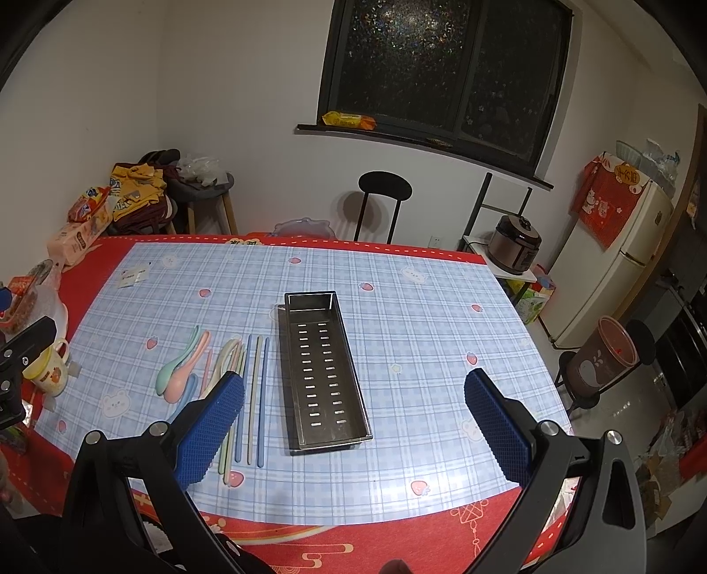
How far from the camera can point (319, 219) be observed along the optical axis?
1444 mm

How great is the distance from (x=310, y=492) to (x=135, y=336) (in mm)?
422

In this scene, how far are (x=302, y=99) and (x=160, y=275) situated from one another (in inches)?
39.30

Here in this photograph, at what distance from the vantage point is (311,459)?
32.1cm

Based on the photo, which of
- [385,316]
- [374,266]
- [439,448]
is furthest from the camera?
[374,266]

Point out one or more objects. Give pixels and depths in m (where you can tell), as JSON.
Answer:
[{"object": "cup", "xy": [49, 369]}, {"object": "fridge", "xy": [619, 260]}, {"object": "rice cooker", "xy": [514, 244], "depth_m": 1.207}, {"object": "perforated steel utensil tray", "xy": [321, 369], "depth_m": 0.432}]

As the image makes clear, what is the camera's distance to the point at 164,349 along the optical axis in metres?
0.398

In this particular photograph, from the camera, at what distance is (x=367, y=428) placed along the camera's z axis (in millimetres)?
328

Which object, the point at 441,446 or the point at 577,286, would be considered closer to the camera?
the point at 441,446

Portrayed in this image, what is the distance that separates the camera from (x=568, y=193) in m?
1.360

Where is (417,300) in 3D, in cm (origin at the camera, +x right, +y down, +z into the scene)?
(14.5, 1.6, 59.0)

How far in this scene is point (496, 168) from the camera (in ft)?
4.169

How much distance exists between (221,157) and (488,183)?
1451 mm

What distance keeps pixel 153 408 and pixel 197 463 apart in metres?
0.383

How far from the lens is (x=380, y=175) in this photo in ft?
3.716

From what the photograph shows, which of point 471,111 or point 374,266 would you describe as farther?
point 471,111

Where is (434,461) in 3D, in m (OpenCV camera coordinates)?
(0.123, 0.248, 0.335)

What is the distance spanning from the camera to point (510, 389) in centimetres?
44.0
